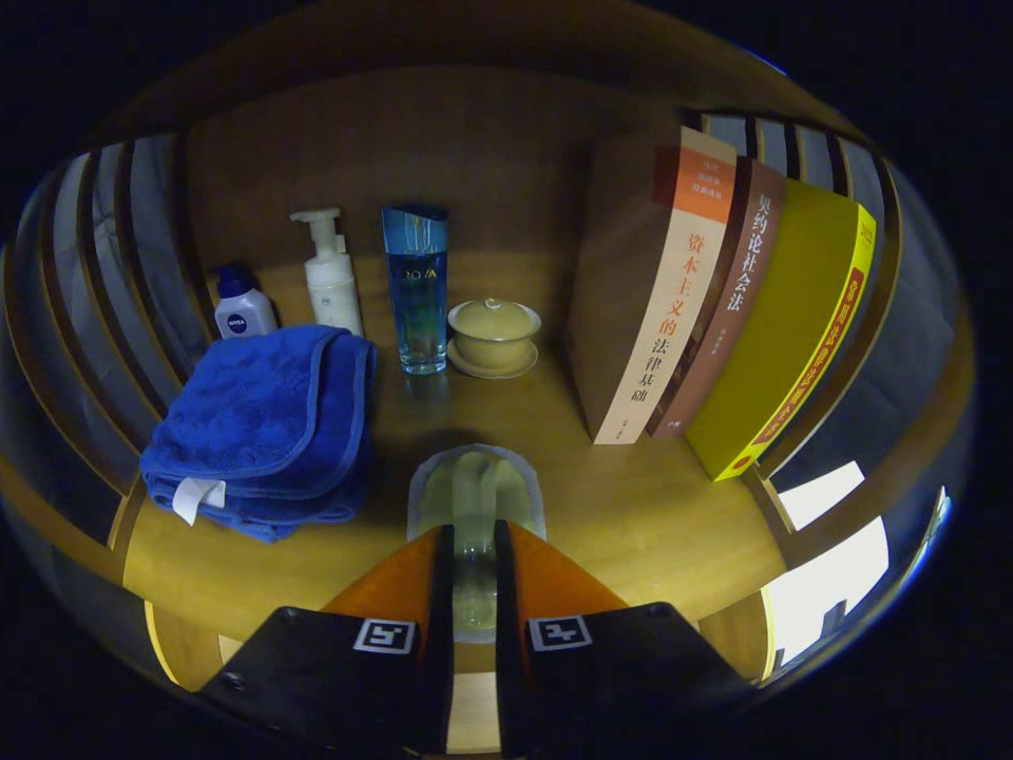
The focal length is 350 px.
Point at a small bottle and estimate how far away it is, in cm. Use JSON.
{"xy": [246, 318], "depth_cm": 29.2}
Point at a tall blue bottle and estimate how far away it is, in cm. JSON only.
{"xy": [415, 223], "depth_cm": 23.0}
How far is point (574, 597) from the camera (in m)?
0.077
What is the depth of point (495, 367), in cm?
32.3
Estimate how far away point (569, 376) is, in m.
0.346
